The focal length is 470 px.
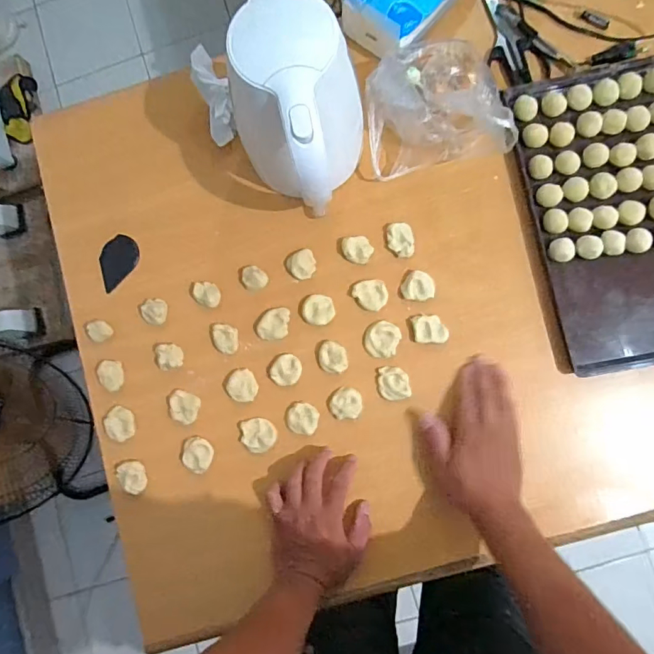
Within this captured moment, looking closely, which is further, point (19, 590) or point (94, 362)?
point (19, 590)

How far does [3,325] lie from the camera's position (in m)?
1.33

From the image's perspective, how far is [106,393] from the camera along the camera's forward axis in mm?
610

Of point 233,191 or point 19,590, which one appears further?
point 19,590

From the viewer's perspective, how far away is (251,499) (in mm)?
606

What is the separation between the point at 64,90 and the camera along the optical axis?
1530 mm

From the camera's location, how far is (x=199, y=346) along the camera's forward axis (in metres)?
0.62

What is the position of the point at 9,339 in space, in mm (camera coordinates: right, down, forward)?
(-929, 36, 1359)

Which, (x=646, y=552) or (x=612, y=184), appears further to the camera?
(x=646, y=552)

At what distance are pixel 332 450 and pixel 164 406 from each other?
223 millimetres

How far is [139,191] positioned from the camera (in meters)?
0.64

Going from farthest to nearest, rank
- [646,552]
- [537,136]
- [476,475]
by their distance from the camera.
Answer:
[646,552] > [537,136] > [476,475]

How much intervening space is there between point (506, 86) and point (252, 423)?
550 mm

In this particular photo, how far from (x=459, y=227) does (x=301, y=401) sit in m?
0.30

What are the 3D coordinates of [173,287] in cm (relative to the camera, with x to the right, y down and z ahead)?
(-20.6, -5.3, 62.7)

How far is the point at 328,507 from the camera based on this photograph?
22.41 inches

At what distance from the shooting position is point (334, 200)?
0.62 metres

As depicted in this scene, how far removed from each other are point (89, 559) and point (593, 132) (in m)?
1.60

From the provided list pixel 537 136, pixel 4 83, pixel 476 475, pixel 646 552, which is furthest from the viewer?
pixel 4 83

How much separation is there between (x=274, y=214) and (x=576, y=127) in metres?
0.40

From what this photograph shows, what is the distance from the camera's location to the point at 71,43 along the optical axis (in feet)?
5.22

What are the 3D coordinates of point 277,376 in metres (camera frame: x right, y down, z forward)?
(-0.064, 0.063, 0.605)

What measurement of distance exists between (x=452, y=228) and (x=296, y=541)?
41.9cm
